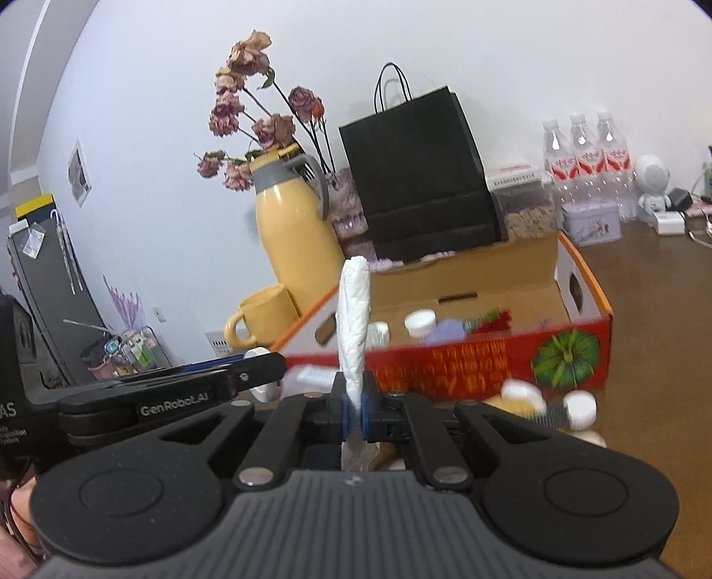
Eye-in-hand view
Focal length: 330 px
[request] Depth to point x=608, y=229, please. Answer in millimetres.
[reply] About 439 millimetres.
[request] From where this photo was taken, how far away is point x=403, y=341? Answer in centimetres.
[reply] About 41.0 centimetres.
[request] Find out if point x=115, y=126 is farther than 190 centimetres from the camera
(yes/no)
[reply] No.
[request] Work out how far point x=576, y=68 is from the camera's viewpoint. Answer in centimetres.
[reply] About 42.4 centimetres.
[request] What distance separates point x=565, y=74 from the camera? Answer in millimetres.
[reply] About 443 millimetres.
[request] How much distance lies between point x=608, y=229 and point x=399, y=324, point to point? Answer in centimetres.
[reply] About 40.2 centimetres.
